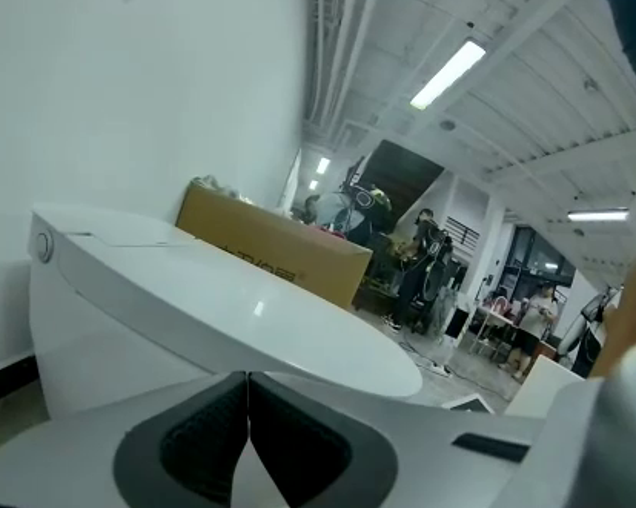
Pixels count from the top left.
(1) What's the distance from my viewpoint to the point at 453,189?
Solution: The camera is 397.0 centimetres from the point at 453,189.
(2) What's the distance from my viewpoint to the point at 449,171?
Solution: The camera is 401.0 centimetres from the point at 449,171.
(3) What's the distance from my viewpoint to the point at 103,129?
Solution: The camera is 34.7 centimetres from the point at 103,129.
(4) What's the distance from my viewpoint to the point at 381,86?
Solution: The camera is 265.6 centimetres from the point at 381,86.
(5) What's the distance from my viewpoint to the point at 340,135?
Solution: The camera is 396.8 centimetres from the point at 340,135.
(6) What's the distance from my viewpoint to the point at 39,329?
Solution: The camera is 19.7 centimetres from the point at 39,329.
